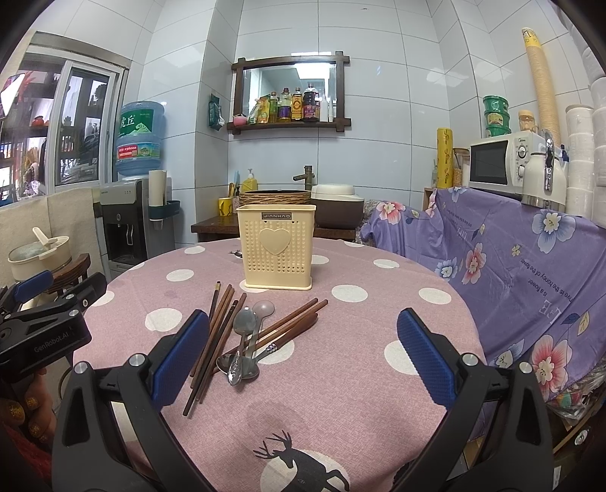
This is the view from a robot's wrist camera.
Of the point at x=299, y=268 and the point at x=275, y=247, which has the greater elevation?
The point at x=275, y=247
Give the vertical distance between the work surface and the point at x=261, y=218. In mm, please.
137mm
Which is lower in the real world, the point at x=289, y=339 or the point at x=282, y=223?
The point at x=289, y=339
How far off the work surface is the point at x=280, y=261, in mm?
57mm
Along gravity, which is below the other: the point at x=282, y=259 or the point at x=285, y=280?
The point at x=285, y=280
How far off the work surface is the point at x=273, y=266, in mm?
47mm
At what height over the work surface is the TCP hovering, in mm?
135mm
